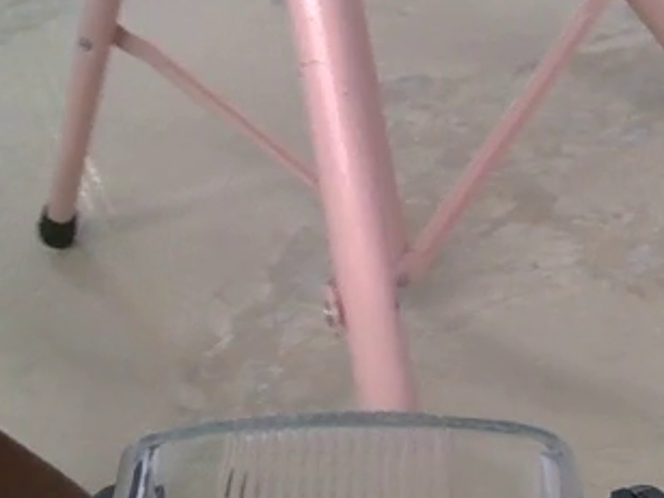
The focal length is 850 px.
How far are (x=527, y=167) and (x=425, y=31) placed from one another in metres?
0.183

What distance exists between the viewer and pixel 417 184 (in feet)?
1.433

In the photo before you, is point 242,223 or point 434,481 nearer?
point 434,481

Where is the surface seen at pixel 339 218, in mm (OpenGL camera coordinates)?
(2, 6, -179)

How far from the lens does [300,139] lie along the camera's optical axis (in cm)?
49.4

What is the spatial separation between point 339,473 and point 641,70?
0.459 metres

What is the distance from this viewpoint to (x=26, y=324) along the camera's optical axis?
41.1 cm

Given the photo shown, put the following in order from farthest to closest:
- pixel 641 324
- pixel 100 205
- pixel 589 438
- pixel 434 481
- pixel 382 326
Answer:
pixel 100 205 → pixel 641 324 → pixel 589 438 → pixel 382 326 → pixel 434 481

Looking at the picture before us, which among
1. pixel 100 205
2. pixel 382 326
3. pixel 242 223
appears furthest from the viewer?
pixel 100 205

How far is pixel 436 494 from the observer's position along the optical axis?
76 millimetres

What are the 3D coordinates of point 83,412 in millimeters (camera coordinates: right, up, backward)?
(-103, -68, -358)

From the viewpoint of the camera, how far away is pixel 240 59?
1.945ft

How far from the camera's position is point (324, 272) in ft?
1.302

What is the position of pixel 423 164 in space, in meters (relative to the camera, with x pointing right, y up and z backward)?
(0.049, 0.045, -0.449)

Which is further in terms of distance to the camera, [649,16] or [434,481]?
[649,16]

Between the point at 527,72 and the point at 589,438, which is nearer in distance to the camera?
the point at 589,438

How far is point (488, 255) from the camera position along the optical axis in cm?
38.3

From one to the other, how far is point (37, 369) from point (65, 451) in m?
0.056

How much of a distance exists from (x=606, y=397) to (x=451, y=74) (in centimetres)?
26.7

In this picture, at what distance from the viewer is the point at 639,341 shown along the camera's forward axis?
1.068 ft

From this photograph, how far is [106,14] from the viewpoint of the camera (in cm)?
31.7

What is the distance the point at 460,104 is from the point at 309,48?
0.324 meters
